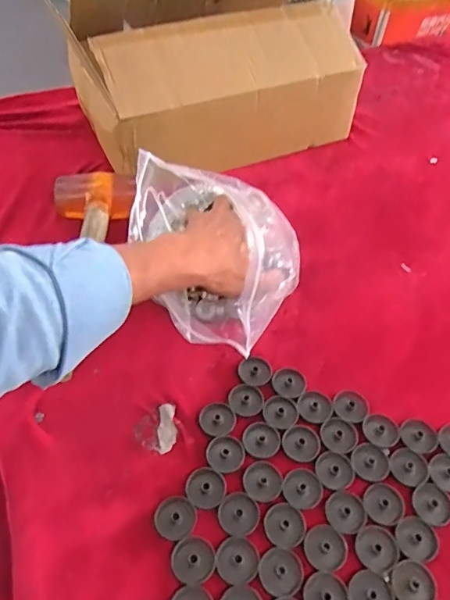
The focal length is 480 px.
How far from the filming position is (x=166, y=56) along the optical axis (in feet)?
2.080

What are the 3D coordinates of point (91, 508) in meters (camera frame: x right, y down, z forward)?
(-0.110, 0.171, 0.397)

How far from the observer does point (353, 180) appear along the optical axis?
711 millimetres

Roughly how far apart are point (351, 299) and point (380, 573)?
0.283m

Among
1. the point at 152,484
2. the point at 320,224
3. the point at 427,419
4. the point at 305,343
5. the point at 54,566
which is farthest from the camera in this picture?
the point at 320,224

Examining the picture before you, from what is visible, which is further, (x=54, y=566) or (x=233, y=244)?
(x=233, y=244)

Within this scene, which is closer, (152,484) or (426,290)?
(152,484)

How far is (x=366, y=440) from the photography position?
0.439 meters

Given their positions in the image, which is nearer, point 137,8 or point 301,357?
point 301,357

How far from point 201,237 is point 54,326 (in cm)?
17.9

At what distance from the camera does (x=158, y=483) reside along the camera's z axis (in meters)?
0.412

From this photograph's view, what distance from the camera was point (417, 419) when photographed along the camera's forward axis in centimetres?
45.6

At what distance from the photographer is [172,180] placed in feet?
1.773

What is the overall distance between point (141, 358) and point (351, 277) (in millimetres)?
270

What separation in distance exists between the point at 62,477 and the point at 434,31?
1.144 meters

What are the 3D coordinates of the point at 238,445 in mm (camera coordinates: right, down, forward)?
(12, 131, 432)

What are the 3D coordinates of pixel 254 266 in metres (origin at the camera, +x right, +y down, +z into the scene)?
(0.026, -0.030, 0.434)

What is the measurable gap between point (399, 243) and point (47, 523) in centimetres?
50.7

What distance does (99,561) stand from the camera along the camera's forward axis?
37.4 cm

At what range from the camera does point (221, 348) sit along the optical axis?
0.497 metres

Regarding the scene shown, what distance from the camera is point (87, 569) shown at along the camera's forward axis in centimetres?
37.0

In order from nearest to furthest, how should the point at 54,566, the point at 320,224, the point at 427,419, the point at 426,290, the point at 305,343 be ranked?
the point at 54,566 < the point at 427,419 < the point at 305,343 < the point at 426,290 < the point at 320,224

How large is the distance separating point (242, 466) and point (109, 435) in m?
0.124
